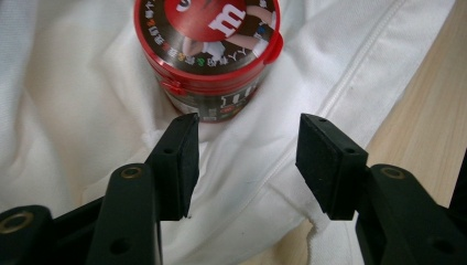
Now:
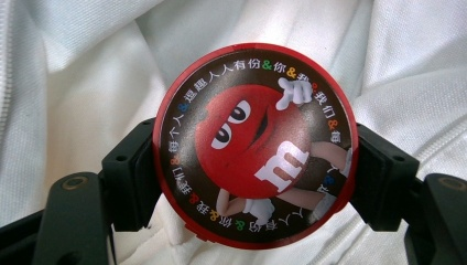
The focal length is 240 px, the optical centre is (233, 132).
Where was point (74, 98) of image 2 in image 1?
[58, 29]
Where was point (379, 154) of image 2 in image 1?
on the gripper
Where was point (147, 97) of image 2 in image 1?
[126, 27]
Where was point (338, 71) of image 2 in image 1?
[287, 21]
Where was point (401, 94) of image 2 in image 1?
[331, 13]
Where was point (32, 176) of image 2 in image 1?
[20, 49]
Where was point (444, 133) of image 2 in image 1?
[366, 39]
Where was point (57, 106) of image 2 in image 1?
[42, 32]
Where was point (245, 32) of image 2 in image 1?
out of view
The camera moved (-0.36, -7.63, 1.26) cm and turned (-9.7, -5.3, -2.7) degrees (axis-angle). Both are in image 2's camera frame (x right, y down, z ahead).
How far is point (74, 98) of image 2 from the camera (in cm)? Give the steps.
Same point in image 1: (58, 29)
Lens distortion: small
Without the rotation = (58, 29) rotated by (9.7, 5.3, 2.7) degrees = (82, -23)
Disparity in y = -23 - 98 = -121 px
Pixels from centre = -23 - 132 = -155 px
Depth = (focal length × move down - pixels from centre × move ahead) / disparity = (240 × (-7.63) - (-155) × 1.26) / (-121) = (-1831.2 - (-195.3)) / (-121) = -1635.9 / (-121) = 13.5 cm
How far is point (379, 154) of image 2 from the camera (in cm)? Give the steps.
Same point in image 1: it moves with the camera, so can't triangulate
Depth ≈ 6.4 cm
